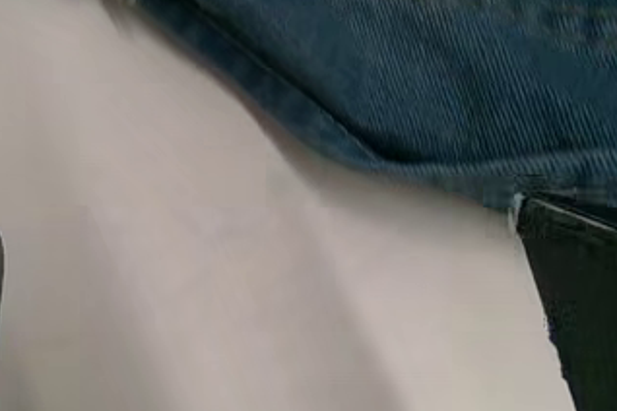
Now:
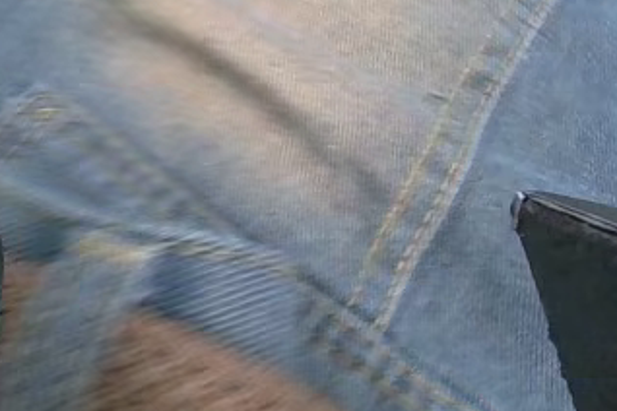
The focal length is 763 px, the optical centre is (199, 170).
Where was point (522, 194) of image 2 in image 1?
on the gripper
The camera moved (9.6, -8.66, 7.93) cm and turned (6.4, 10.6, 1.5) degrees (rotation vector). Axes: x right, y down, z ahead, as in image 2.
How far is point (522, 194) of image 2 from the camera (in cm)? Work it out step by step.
In image 1: it moves with the camera, so can't triangulate
Depth by eye ~ 10.3 cm
